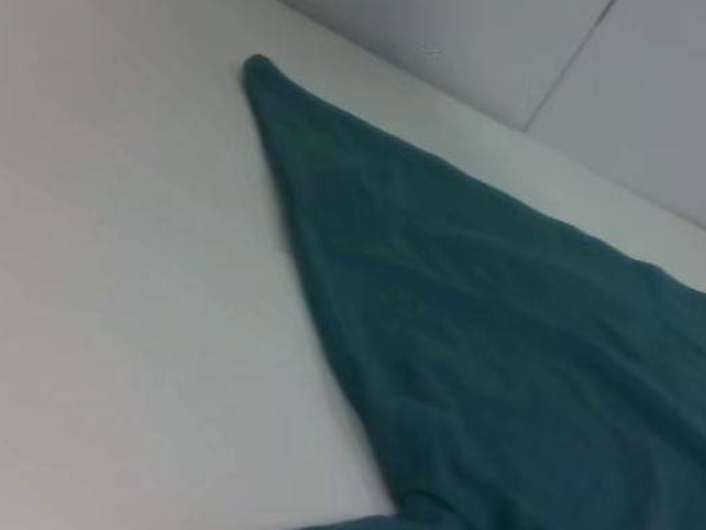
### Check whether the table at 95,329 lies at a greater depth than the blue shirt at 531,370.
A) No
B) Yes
A) No

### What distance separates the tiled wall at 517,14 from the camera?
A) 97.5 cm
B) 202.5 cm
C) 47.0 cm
A) 97.5 cm

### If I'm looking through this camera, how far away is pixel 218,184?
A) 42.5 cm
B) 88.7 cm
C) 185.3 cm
A) 42.5 cm

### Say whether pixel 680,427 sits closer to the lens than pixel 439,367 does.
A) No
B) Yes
A) No

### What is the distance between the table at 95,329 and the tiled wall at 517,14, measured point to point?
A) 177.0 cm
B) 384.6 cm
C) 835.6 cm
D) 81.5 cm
D) 81.5 cm

